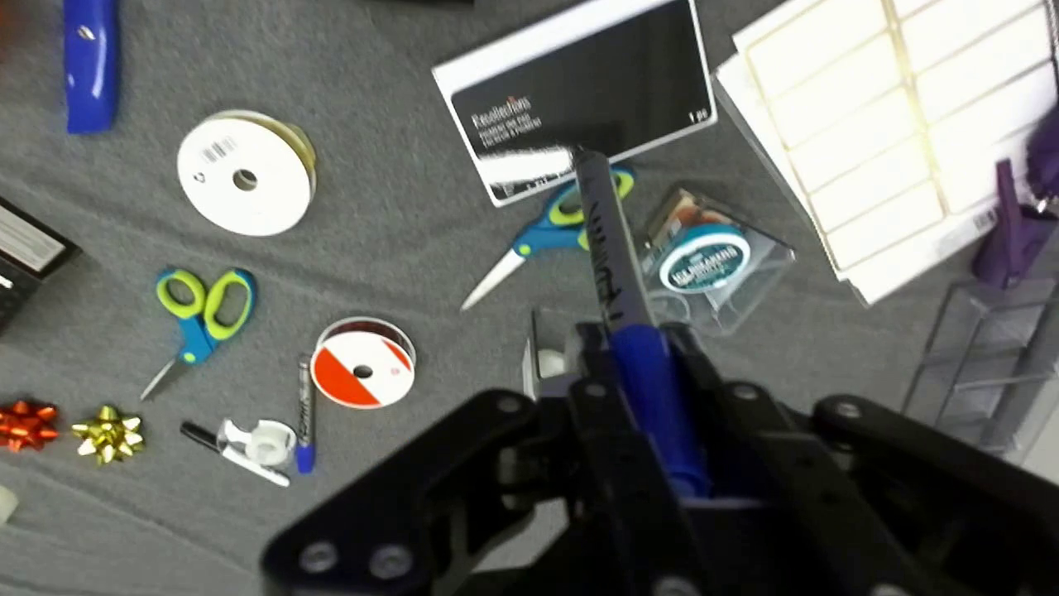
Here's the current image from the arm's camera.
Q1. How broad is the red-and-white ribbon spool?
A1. 103 millimetres

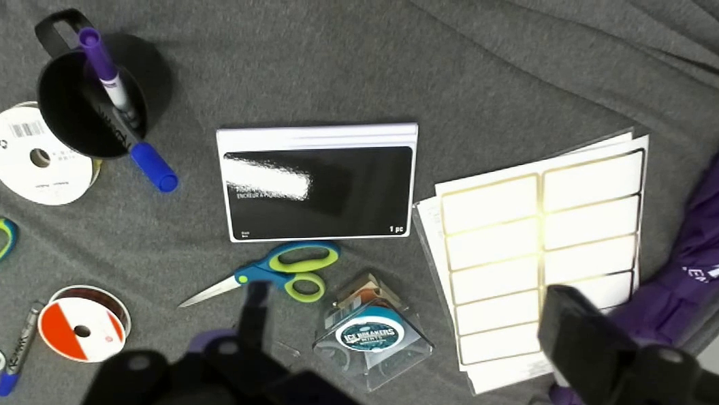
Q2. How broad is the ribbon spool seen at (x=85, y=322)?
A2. 98 millimetres

